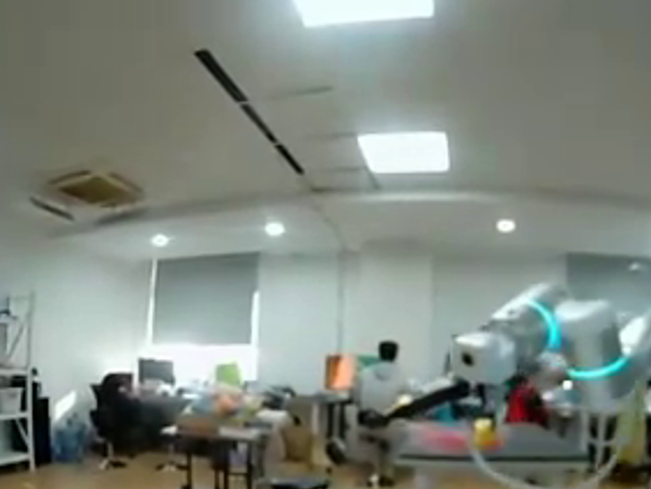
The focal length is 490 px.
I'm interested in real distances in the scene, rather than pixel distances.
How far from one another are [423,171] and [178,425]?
106.27 inches

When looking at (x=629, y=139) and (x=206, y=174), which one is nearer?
(x=629, y=139)

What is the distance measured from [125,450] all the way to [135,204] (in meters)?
2.689

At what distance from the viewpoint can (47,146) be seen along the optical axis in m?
3.183

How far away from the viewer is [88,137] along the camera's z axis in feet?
10.426

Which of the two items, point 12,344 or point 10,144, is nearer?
point 10,144

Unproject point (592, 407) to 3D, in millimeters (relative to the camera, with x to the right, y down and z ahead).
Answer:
(426, 243, 666)

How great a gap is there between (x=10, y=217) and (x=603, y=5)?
16.994 feet

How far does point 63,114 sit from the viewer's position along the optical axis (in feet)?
9.214

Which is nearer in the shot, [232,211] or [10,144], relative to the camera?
[10,144]

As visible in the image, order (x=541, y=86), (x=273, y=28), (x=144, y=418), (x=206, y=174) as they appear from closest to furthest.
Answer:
(x=273, y=28), (x=541, y=86), (x=206, y=174), (x=144, y=418)

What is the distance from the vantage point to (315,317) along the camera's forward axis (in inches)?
201.79

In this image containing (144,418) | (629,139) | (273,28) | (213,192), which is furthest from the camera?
(144,418)

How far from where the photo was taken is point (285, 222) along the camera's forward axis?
4.896 metres

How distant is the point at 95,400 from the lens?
5.013 metres

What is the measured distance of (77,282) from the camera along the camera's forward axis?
5220 mm

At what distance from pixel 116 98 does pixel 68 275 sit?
3105mm

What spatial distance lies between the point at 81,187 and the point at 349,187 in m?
2.398

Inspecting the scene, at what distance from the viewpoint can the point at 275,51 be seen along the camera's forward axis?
2.455 m

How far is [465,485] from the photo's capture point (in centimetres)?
342.2

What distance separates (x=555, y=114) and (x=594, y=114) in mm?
253

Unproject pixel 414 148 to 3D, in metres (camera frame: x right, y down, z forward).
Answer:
(0.616, -0.712, 3.480)

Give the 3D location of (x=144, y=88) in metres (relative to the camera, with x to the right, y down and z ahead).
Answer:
(-1.070, -0.976, 2.690)
